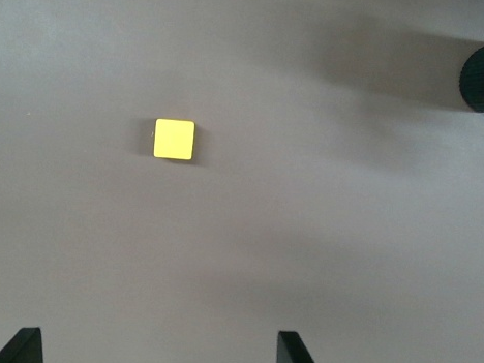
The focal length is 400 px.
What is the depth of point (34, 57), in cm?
54.2
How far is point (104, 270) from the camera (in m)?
0.60
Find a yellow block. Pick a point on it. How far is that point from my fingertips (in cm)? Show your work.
Where the fingertips would meet: pixel (163, 340), depth ≈ 16.4 cm
Yellow block: pixel (174, 133), depth ≈ 52.2 cm
Forward = object depth - fingertip depth = 52.2 - 16.4 = 35.8 cm
Right of the fingertips ≈ -0.9 cm
Down from the fingertips ≈ -13.9 cm
Distance = √(forward² + right² + down²) = √(35.8² + (-0.9)² + (-13.9)²) = 38.4 cm
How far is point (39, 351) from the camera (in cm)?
16.1
